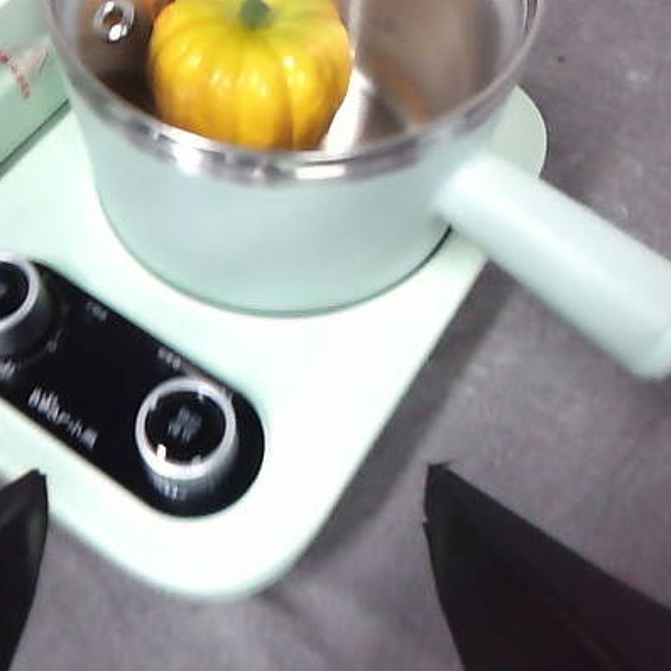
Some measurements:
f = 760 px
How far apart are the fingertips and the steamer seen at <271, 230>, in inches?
~4.9 in
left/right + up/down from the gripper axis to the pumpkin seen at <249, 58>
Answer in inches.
right 0.2 in, up 2.2 in
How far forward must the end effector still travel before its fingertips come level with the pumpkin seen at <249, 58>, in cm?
~19.0 cm
